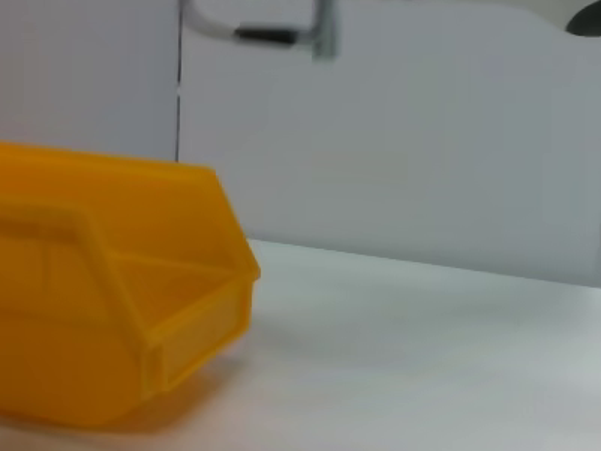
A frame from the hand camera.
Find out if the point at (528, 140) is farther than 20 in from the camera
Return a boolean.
True
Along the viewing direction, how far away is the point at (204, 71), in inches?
Roughly 34.2 in.
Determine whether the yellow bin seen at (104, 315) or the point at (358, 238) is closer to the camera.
the yellow bin seen at (104, 315)
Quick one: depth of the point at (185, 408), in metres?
The point at (185, 408) sits about 0.499 m away.
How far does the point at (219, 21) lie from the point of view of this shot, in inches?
It's about 33.6 in away.
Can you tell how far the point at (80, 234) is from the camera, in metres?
It's 0.426 m away.
